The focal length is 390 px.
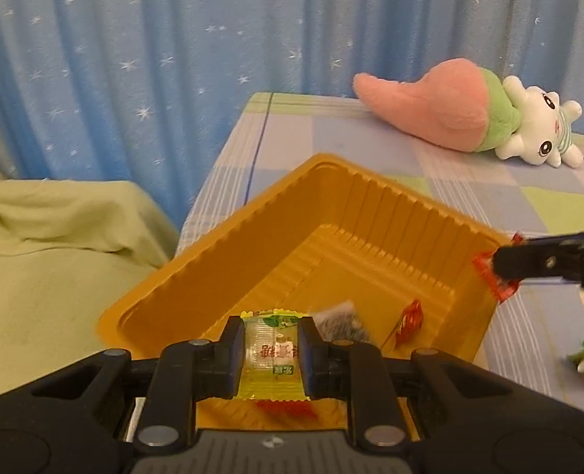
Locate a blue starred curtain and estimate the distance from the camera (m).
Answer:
(229, 34), 0.658 m

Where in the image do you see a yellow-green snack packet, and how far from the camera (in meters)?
(272, 358), 0.130 meters

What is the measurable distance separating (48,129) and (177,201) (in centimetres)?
39.4

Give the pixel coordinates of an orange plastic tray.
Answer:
(364, 214)

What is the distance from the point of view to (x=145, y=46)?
66.0 cm

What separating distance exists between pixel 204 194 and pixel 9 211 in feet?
2.31

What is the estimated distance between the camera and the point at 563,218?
0.43 meters

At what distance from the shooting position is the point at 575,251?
0.456 ft

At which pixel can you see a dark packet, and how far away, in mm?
[342,323], 290 mm

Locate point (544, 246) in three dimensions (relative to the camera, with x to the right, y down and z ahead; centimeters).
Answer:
(12.5, 0.5, 16.1)

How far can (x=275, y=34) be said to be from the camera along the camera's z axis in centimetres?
64.9

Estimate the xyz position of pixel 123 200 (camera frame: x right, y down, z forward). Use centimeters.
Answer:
(-35.2, -7.6, 75.4)

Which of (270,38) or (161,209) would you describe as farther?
(161,209)

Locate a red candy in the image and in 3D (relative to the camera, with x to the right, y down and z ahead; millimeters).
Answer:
[408, 320], at (93, 67, 294)

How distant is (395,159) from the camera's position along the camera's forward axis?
20.20 inches

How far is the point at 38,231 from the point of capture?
2.679 feet

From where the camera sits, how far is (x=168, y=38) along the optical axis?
2.191ft

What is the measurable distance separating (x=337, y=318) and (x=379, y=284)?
0.241 feet

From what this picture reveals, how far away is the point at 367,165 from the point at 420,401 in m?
0.44

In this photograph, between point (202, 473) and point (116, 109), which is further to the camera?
point (116, 109)

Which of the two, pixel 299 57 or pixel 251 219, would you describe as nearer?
pixel 251 219

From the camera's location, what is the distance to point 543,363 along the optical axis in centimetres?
28.1
